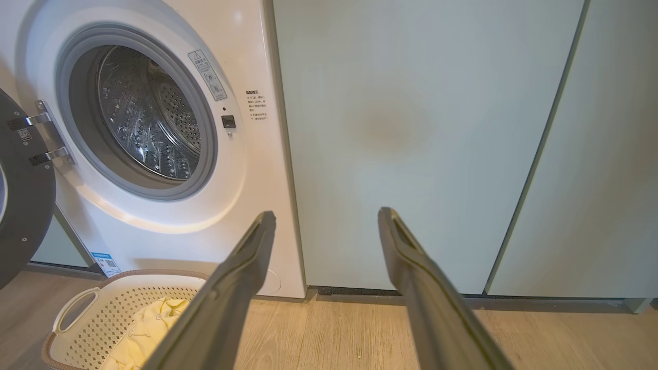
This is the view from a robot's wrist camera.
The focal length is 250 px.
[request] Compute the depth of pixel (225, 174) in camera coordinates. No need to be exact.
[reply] roughly 51cm
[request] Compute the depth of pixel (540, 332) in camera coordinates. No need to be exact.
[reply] roughly 57cm
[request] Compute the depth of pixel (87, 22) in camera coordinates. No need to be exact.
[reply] roughly 38cm
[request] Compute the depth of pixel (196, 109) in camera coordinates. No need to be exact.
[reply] roughly 44cm
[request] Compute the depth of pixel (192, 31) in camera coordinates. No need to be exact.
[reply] roughly 37cm
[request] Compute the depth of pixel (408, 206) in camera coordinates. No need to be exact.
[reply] roughly 48cm
